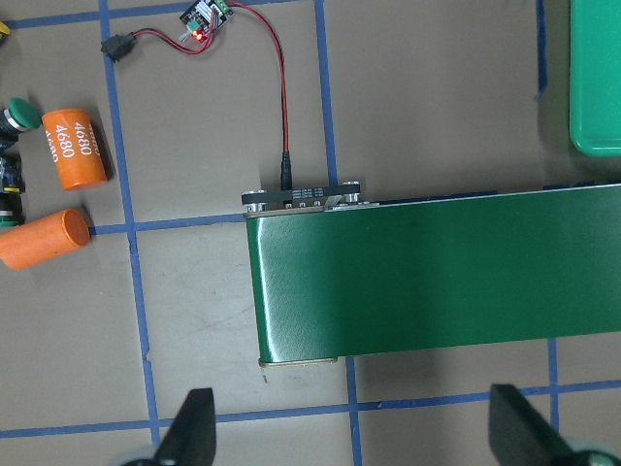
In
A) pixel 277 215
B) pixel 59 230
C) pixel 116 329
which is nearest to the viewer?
pixel 277 215

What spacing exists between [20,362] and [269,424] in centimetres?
30.6

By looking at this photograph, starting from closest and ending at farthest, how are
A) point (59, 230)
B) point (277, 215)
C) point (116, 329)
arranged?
point (277, 215) → point (59, 230) → point (116, 329)

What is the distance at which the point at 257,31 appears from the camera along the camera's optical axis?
50.2cm

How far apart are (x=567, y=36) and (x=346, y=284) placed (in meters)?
0.375

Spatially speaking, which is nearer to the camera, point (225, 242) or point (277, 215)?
point (277, 215)

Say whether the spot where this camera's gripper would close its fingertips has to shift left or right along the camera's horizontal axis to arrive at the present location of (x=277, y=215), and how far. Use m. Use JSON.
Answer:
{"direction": "left", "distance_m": 0.048}

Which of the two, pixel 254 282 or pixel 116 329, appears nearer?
pixel 254 282

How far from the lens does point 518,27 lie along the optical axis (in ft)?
1.646

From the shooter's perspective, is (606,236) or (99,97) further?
(99,97)

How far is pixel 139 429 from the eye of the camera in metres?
0.542

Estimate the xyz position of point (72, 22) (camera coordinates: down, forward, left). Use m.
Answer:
(-0.238, 0.503, 0.271)

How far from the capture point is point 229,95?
50.8 cm

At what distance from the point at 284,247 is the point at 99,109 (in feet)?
0.895

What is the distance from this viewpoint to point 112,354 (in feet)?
1.754

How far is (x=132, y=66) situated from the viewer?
50.7 centimetres

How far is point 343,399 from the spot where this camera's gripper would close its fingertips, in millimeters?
403

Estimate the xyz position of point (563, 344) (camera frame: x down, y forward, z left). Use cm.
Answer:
(12.9, 53.1, -29.6)

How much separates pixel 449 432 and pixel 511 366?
0.109 meters

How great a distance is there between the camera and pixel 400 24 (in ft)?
1.646

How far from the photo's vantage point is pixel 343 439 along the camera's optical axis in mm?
542

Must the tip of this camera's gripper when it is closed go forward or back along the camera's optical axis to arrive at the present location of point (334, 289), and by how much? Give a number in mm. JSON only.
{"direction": "forward", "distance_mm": 292}

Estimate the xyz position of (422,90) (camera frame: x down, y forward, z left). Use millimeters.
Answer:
(-162, 508, -123)

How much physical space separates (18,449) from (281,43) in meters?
0.576

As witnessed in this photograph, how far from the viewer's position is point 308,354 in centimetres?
45.5

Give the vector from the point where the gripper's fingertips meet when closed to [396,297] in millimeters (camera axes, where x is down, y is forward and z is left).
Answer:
(6, 292, -71)

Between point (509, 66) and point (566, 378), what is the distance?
370mm
